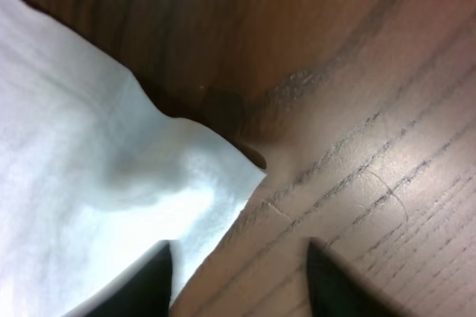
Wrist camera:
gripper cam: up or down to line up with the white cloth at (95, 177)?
up
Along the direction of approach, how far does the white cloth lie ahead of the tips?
3.2 centimetres
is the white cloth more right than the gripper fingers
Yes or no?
no
